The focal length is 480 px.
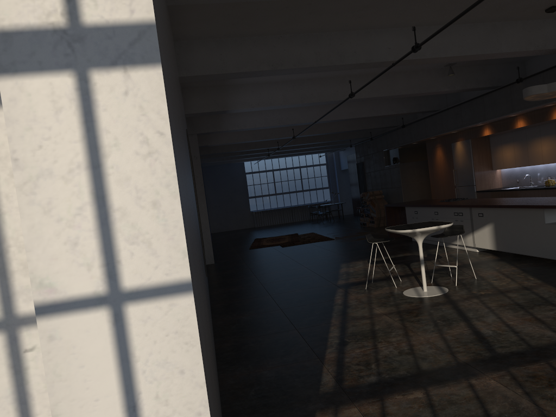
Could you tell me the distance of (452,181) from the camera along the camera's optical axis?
46.2ft

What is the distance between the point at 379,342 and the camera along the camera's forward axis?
491cm

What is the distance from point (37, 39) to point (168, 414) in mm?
1049

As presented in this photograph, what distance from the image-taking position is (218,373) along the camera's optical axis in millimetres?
4591

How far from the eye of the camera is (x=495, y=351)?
4288 mm

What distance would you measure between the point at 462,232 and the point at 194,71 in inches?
180

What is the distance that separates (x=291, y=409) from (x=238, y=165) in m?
22.8

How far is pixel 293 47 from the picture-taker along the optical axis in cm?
719

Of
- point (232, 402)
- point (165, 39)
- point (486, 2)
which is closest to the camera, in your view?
point (165, 39)

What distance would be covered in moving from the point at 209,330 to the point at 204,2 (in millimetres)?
2986

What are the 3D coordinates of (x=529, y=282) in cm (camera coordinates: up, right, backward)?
(-87, 317, -660)

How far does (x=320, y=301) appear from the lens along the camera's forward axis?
7.04m

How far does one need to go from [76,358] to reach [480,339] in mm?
4156

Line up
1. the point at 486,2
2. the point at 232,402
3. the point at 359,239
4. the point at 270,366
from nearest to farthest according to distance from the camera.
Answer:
1. the point at 232,402
2. the point at 270,366
3. the point at 486,2
4. the point at 359,239

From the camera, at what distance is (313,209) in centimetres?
2650

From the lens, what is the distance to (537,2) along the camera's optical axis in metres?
7.14

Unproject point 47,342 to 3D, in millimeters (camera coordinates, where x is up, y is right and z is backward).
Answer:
(-324, -657, -1258)

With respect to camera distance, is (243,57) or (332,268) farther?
(332,268)

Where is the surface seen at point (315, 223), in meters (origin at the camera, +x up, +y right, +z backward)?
(-0.21, 0.81, -23.25)

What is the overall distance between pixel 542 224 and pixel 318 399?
17.7ft

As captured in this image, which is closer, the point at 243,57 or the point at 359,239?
the point at 243,57

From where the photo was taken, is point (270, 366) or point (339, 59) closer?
point (270, 366)

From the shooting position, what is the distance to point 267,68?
280 inches
